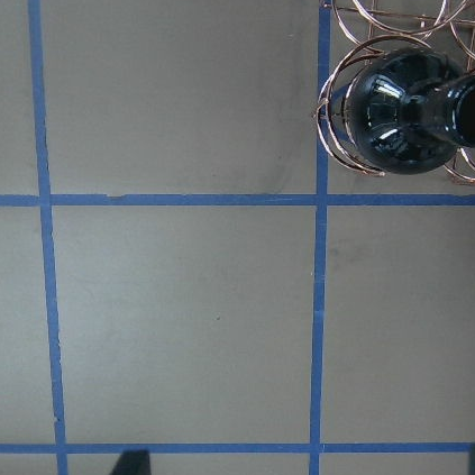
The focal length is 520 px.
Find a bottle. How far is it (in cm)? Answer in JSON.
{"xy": [413, 106], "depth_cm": 25.6}
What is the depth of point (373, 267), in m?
0.471
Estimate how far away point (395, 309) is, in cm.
47.8
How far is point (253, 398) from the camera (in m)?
0.492
